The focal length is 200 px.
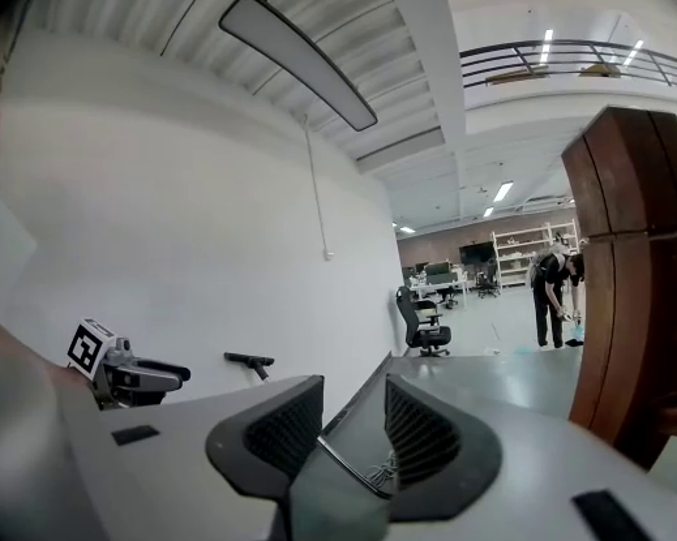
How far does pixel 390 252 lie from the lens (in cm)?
301.2

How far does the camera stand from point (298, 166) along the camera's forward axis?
153.1 cm

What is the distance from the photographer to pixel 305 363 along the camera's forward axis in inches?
48.41

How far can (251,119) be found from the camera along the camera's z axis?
1179 millimetres

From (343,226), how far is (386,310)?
1.233 meters

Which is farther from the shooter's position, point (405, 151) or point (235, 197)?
point (405, 151)

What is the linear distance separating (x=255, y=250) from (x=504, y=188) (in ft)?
14.394

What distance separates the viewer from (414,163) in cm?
272.3

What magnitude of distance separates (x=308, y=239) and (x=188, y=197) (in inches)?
33.23

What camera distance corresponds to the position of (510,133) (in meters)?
1.522

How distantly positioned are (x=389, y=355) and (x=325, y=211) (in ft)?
6.096

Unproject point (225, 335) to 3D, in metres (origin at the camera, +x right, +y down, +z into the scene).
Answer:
(-0.545, 0.302, 0.854)

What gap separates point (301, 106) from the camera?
1.480 metres

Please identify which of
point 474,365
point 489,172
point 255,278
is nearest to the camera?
point 255,278

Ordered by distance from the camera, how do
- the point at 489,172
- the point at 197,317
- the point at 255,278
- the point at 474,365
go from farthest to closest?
the point at 489,172
the point at 474,365
the point at 255,278
the point at 197,317

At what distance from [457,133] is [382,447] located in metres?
2.932

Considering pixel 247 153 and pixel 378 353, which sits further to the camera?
pixel 378 353

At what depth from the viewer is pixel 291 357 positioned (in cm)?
114.6

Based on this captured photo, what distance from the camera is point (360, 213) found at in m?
2.352

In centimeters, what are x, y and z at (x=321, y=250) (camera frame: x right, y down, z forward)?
(-13.8, -15.9, 160.0)

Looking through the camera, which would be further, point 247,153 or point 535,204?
point 535,204

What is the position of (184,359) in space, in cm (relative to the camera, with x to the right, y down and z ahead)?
(-65.2, 35.7, 67.7)

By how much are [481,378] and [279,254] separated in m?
2.025
